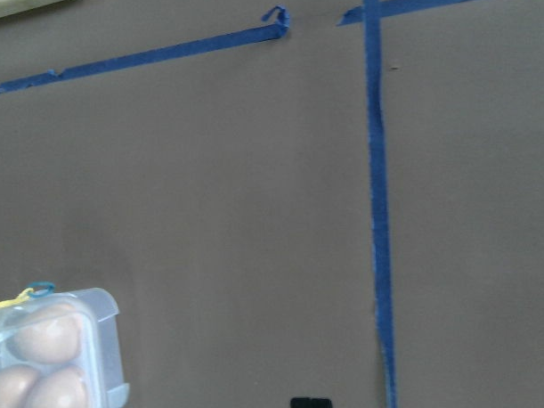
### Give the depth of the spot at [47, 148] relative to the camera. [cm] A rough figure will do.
Close to 35 centimeters.

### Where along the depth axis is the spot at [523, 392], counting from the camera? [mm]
Depth: 220 millimeters.

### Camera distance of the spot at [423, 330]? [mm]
239 millimeters from the camera.

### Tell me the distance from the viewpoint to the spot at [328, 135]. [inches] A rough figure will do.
Roughly 10 inches from the viewpoint.

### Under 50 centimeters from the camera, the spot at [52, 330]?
Yes

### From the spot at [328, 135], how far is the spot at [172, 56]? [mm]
My estimate is 138 millimeters.

